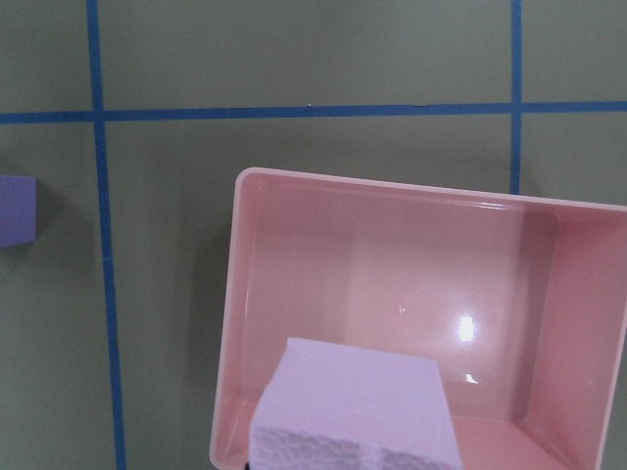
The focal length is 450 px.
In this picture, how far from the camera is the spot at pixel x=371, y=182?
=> Approx. 34.5 cm.
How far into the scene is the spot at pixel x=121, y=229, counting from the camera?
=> Approx. 44.2 cm.
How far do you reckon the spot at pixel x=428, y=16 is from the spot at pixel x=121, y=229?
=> Approx. 36.0 cm.
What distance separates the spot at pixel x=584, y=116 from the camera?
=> Approx. 45.1 cm.
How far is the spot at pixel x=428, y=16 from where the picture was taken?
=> Approx. 43.4 cm.
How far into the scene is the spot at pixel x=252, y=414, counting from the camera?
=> Approx. 43.9 cm.
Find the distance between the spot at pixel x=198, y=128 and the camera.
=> Approx. 43.5 cm.
